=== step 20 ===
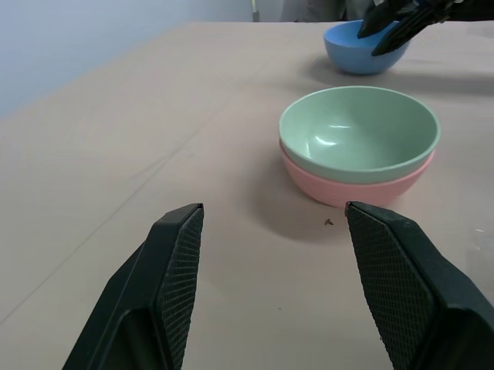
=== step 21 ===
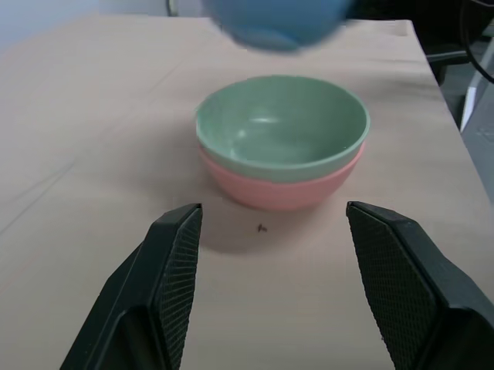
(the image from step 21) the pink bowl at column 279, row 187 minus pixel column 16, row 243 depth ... -1.3 inches
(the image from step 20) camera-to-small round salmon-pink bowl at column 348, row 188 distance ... 9.2 inches
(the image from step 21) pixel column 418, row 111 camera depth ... 14.0 inches
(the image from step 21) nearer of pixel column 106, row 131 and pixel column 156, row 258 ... pixel column 156, row 258
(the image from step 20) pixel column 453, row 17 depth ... 14.2 inches
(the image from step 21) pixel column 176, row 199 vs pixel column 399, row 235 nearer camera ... pixel column 399, row 235
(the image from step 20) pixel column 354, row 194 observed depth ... 9.4 inches
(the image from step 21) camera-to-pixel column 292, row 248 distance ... 8.5 inches
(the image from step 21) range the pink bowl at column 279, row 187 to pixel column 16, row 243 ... 8.5 inches
